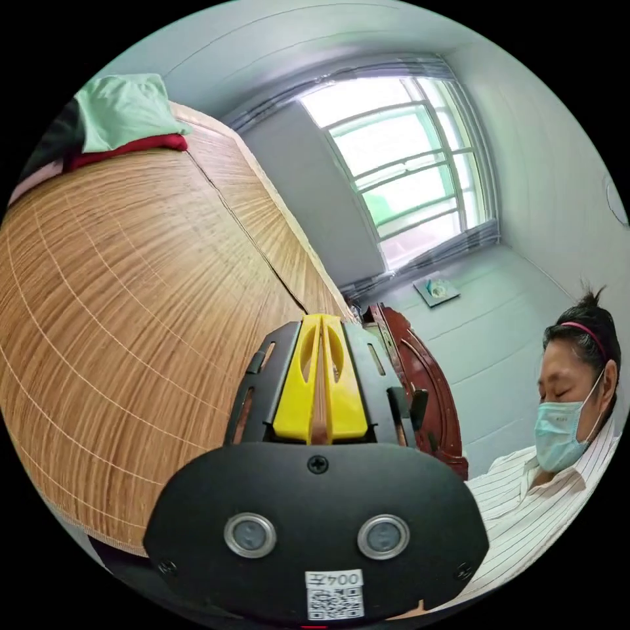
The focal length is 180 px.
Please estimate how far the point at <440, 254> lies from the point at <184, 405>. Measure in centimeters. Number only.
338
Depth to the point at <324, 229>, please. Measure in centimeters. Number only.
232
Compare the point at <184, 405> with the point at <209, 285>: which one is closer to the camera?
point at <184, 405>
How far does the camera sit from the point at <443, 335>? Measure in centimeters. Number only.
203
